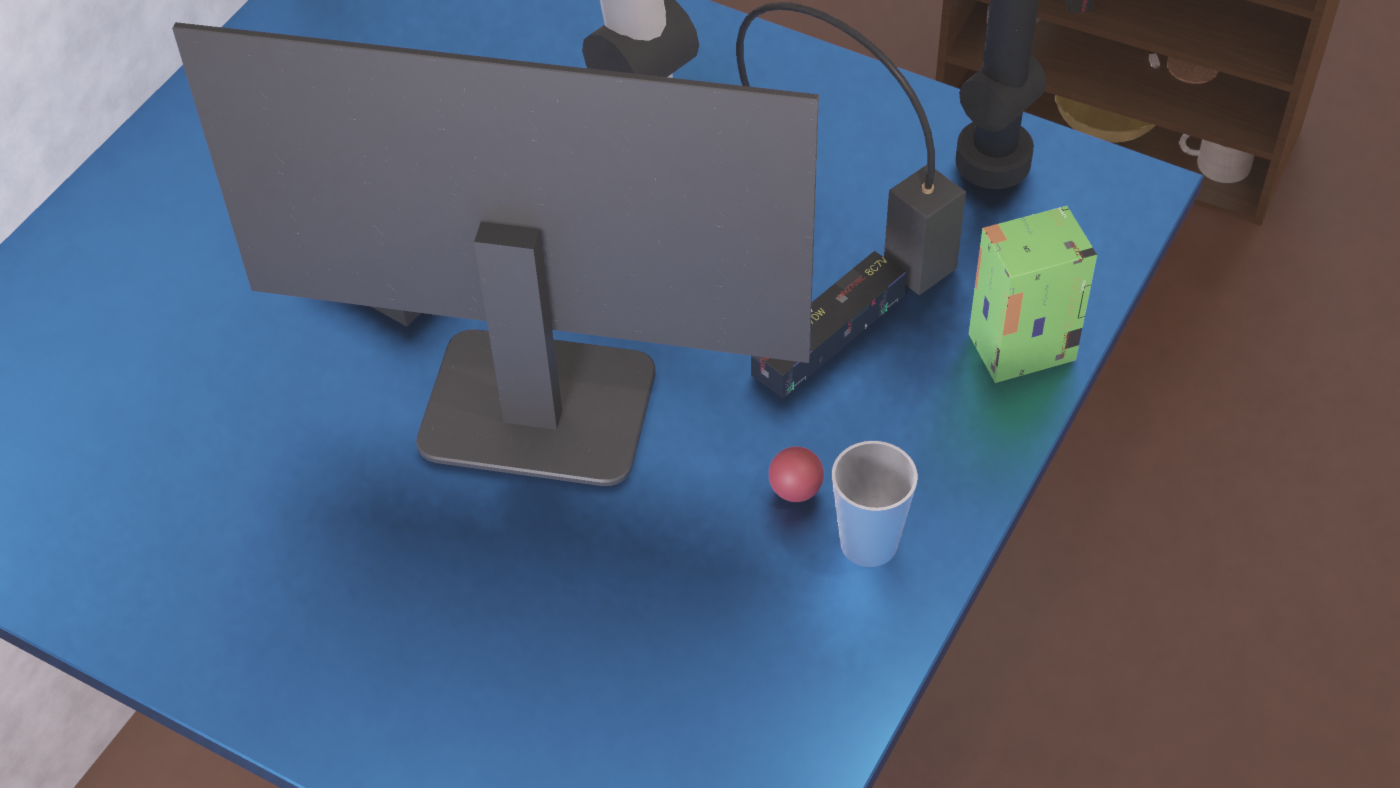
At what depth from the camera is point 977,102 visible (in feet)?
7.019

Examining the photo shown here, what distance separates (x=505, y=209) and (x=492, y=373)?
0.968 ft

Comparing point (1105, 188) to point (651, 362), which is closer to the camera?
point (651, 362)

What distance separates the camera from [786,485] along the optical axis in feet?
6.340

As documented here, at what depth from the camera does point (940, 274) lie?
2.128 m

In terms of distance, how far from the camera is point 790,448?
1.948 meters

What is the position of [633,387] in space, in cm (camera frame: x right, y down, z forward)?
(-6.8, -0.7, 204.7)

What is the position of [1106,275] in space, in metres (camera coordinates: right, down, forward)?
(0.432, -0.126, 2.138)

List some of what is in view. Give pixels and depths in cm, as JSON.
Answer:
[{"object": "box", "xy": [1031, 293], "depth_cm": 195.3}, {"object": "cup", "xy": [872, 487], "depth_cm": 191.4}]

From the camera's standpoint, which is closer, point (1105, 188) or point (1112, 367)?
point (1105, 188)

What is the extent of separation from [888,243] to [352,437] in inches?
23.27

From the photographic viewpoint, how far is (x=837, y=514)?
6.177 feet

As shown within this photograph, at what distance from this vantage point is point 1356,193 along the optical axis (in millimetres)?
3399

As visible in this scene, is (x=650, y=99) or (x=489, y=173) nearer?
(x=650, y=99)

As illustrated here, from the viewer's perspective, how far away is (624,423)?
201.9 centimetres

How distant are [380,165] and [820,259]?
558mm

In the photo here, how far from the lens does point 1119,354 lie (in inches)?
125.86

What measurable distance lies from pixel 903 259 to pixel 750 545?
0.373m
